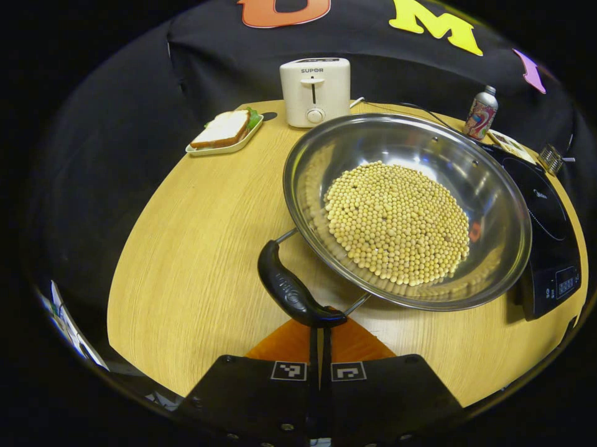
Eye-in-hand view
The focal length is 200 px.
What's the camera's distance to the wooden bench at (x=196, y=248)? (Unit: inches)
8.5 in.

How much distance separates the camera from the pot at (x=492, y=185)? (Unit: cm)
15.9 cm.

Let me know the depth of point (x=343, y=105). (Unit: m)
0.276 m.

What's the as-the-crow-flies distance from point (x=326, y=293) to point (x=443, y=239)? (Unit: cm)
14.8 cm.

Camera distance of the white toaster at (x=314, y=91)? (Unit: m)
0.255 m.

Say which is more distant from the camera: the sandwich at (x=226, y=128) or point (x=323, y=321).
The sandwich at (x=226, y=128).

